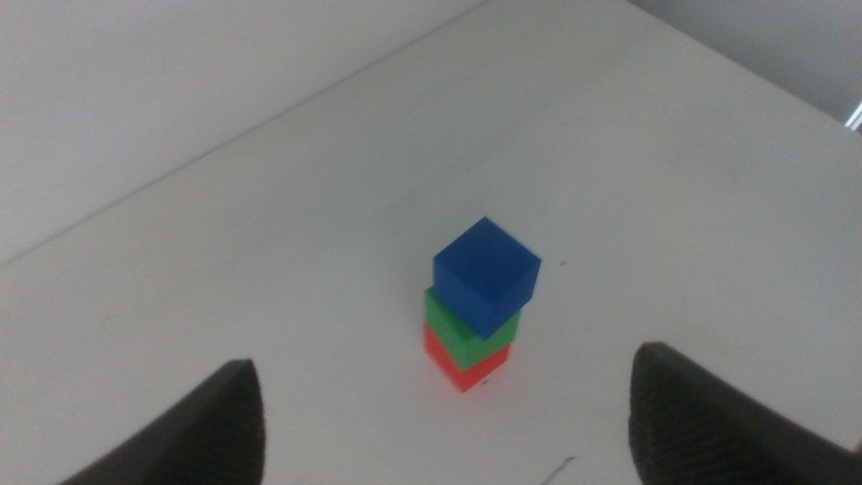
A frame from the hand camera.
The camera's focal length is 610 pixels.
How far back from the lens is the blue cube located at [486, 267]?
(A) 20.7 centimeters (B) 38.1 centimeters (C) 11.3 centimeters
B
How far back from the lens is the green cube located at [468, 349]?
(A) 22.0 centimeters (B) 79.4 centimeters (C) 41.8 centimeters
C
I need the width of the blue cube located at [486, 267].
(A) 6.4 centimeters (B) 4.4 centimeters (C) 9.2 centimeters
A
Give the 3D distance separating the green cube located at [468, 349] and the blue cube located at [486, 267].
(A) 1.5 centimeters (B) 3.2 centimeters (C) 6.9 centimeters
C
